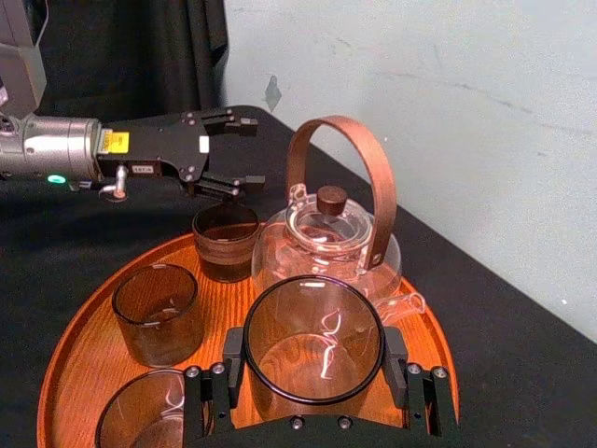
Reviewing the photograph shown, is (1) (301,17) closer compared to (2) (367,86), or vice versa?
(2) (367,86)

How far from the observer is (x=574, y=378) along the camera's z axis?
322mm

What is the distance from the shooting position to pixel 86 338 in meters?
0.33

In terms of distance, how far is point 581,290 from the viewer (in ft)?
1.19

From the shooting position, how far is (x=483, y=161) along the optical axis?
1.357 ft

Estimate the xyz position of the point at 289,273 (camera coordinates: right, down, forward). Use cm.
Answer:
(-1.0, 3.8, 32.1)

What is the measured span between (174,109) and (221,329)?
0.83 metres

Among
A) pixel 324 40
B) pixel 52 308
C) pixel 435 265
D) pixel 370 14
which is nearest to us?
pixel 52 308

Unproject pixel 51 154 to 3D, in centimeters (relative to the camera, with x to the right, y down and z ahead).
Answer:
(-21.7, -6.6, 31.7)

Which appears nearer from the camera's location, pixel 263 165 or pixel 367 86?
pixel 367 86

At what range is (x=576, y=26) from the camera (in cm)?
30.9

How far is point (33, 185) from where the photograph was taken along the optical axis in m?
0.55

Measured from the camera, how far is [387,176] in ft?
0.85

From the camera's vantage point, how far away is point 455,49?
407 millimetres

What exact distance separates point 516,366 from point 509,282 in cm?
12.5

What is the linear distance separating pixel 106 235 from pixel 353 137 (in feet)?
1.15

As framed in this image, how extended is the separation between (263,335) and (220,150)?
1.741ft
